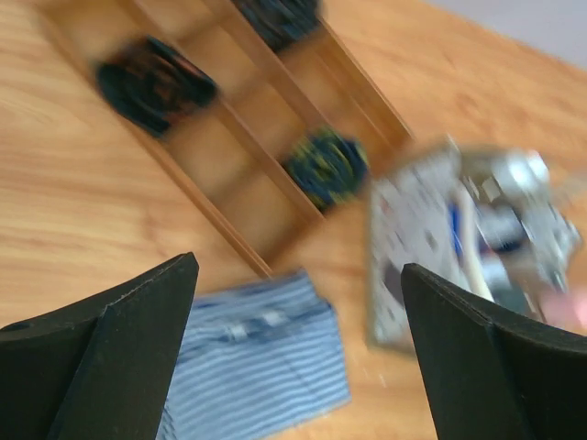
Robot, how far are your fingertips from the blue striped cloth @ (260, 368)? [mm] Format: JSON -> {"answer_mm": 272}
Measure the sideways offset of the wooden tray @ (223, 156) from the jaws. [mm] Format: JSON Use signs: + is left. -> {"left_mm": 93}
